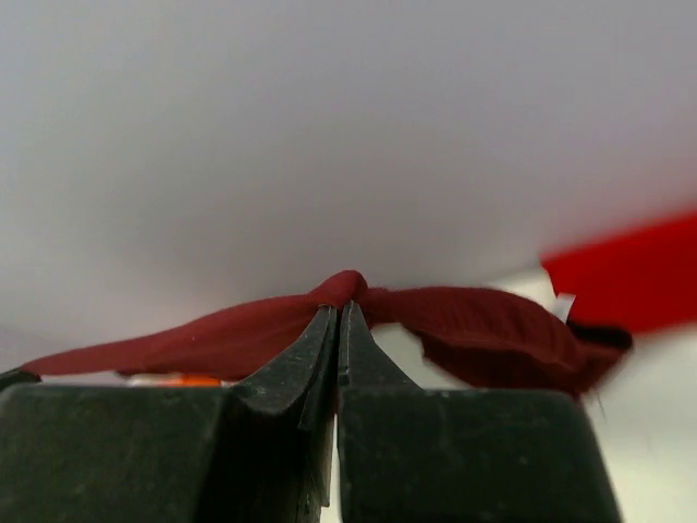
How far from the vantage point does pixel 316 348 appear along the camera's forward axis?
0.10 metres

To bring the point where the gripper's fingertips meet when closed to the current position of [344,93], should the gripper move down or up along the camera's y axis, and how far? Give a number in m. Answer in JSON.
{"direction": "up", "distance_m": 0.151}

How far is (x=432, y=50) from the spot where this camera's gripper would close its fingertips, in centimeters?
24.1

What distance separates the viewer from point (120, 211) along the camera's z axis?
47.4 cm

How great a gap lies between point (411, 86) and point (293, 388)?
0.31 metres

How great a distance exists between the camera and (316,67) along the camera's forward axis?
1.058 feet

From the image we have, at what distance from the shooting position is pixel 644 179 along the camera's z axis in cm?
40.9

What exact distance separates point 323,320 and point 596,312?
0.42 meters

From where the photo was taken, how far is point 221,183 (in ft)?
1.42

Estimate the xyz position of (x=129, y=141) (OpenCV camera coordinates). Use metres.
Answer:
(-0.209, -0.108, 0.388)

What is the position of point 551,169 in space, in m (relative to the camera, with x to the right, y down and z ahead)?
(0.183, -0.085, 0.401)

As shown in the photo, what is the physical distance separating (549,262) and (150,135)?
45.2 cm

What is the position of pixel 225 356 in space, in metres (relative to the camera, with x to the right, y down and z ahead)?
(-0.068, 0.050, 0.221)

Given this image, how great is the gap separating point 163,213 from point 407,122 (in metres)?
0.29

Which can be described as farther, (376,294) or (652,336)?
(652,336)

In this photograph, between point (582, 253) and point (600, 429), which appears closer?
point (600, 429)

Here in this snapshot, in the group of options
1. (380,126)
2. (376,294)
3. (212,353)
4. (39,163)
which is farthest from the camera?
(39,163)

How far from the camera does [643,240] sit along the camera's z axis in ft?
1.50

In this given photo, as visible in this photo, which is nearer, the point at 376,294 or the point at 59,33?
the point at 376,294

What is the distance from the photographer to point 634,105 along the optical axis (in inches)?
13.48

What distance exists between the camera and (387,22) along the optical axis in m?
0.29

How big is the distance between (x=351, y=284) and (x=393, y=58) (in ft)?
0.73

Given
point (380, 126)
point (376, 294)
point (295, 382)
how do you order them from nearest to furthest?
point (295, 382) → point (376, 294) → point (380, 126)

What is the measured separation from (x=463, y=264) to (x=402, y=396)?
51.9 centimetres

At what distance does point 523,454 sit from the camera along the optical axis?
0.03m

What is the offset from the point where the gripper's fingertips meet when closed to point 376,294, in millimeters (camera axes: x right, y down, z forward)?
(13, -4, 22)

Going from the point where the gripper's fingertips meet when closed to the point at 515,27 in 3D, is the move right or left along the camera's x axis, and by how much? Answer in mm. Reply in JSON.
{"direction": "right", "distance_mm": 115}
